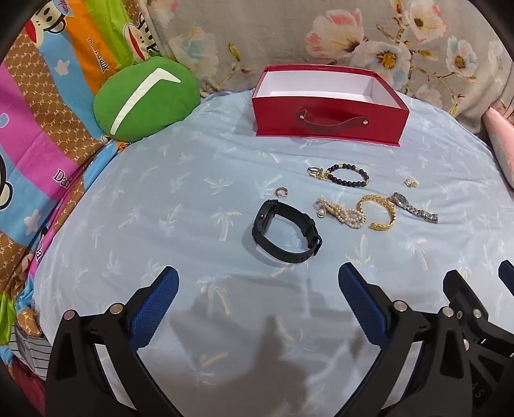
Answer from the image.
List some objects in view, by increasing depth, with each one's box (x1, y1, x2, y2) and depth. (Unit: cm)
- black smartwatch: [252, 200, 322, 263]; 21.3 cm
- pearl bracelet: [316, 198, 366, 229]; 22.9 cm
- gold bracelet: [356, 195, 396, 231]; 23.6 cm
- silver wristwatch: [387, 192, 438, 223]; 23.8 cm
- gold ring: [275, 187, 288, 198]; 28.5 cm
- black bead bracelet: [308, 164, 369, 187]; 30.0 cm
- red box: [252, 64, 409, 146]; 31.9 cm
- green pillow: [93, 56, 200, 142]; 44.7 cm

